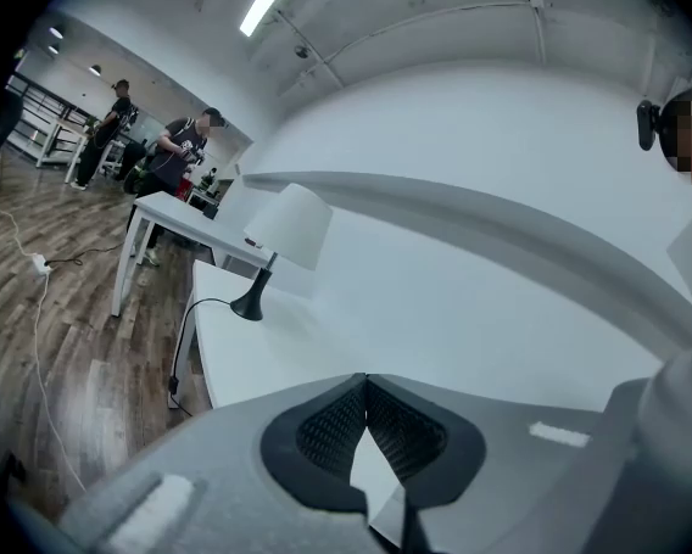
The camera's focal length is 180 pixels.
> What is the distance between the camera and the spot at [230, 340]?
33.8 centimeters
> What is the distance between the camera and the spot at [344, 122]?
130.7 centimeters
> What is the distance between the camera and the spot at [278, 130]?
270.0 centimeters
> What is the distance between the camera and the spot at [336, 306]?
90.0 centimeters
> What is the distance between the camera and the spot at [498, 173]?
47.3 centimeters
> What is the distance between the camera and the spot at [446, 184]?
58.2 centimeters
